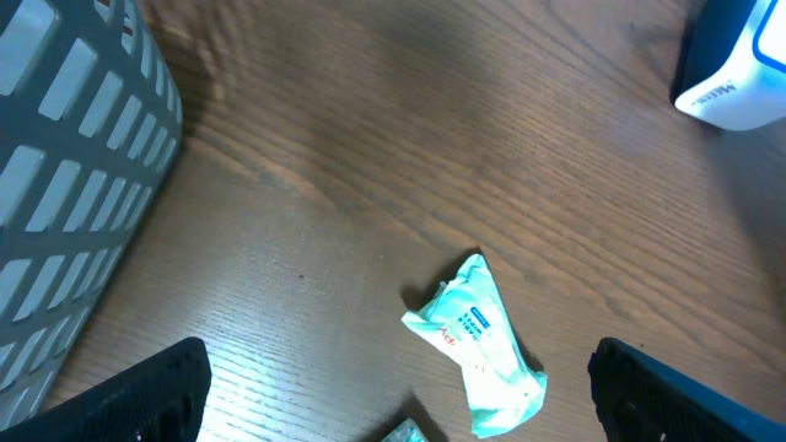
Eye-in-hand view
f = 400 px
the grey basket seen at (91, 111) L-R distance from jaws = Left 103 millimeters
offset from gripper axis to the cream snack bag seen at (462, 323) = Right 46 millimeters; down 113 millimeters
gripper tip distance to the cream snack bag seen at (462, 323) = 190 millimeters
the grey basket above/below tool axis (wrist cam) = Up 47 millimeters
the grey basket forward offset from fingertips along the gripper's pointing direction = 65 millimeters
